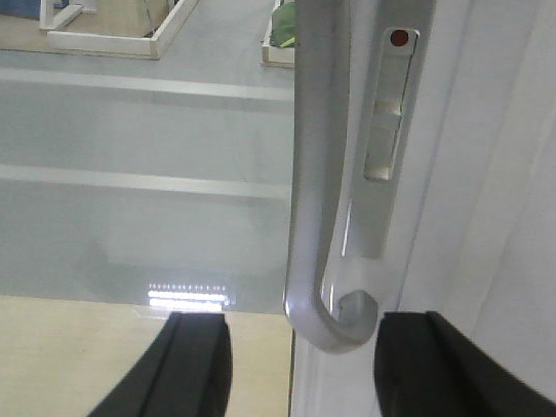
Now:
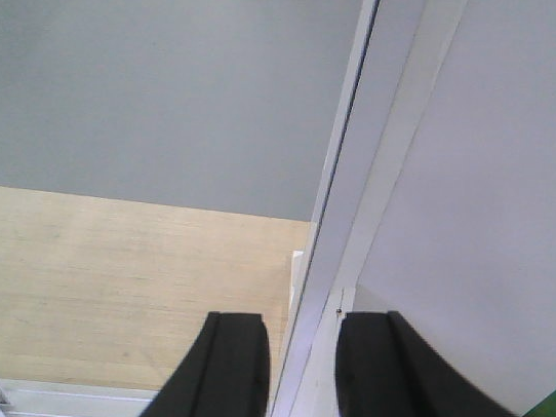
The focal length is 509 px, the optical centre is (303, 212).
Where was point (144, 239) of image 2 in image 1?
hidden
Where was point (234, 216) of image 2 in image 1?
[273, 319]
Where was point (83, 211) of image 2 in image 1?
[112, 321]
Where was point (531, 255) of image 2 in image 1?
out of view
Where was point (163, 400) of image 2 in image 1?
on the gripper
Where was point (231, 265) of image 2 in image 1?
[271, 378]
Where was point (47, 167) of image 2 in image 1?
[78, 275]
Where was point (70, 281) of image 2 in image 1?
hidden
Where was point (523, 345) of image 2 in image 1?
out of view
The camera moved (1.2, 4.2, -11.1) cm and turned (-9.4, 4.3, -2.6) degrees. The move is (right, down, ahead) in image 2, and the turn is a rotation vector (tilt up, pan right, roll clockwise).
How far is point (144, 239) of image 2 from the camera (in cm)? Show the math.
Match in image 1: hidden, so can't triangulate
Estimated depth ≈ 135.0 cm
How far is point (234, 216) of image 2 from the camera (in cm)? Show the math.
Match in image 1: (273, 319)
Lens distortion: small
Corrected for the turn = (273, 319) rotated by (9.4, -4.3, 2.6) degrees = (232, 232)
Disparity in y = 232 - 216 = 16 px
Pixels from centre = 232 - 212 = 20 px
Depth = (focal length · move down - pixels from centre · move ahead) / disparity = (509 · 4.2 - 20 · (-11.1)) / 16 = (2137.8 - (-222)) / 16 = 2359.8 / 16 = 147.5 cm
